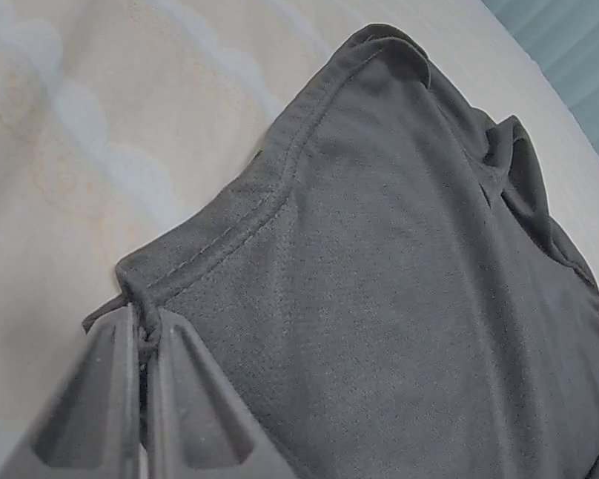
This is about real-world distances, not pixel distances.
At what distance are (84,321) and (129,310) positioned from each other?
0.013 metres

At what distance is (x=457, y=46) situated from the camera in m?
0.433

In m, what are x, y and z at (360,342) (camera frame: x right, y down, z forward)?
(0.021, 0.035, 0.138)

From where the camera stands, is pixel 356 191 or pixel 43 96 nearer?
pixel 43 96

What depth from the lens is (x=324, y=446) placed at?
0.117 m

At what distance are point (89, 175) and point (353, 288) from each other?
0.317ft

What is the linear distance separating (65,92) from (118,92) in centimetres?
1.9

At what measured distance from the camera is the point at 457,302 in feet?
0.601

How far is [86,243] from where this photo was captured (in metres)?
0.090

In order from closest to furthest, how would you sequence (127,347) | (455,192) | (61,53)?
(127,347)
(61,53)
(455,192)

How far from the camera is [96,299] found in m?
0.089

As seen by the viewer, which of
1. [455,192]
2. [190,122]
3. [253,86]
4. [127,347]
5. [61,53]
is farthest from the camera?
[455,192]

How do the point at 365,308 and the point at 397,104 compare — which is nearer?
the point at 365,308

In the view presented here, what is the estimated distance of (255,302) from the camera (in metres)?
0.115

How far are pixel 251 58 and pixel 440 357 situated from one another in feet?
0.488

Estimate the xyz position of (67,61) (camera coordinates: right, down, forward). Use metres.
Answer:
(-0.072, -0.055, 0.097)

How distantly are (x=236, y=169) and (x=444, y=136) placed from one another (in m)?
0.135

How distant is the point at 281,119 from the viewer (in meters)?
0.150

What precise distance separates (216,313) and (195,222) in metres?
0.027

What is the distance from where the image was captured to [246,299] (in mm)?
113

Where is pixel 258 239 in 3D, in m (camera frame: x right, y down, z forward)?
(-0.012, 0.000, 0.123)

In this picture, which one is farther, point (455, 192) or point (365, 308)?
point (455, 192)

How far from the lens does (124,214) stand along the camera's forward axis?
100 mm
